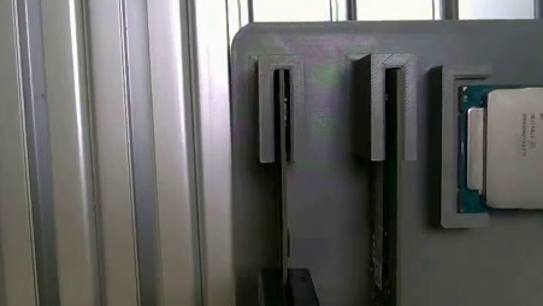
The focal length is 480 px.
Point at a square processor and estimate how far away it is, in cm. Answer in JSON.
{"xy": [531, 147], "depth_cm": 16.2}
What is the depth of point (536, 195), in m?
0.163
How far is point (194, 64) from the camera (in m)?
0.181
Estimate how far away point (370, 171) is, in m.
0.176
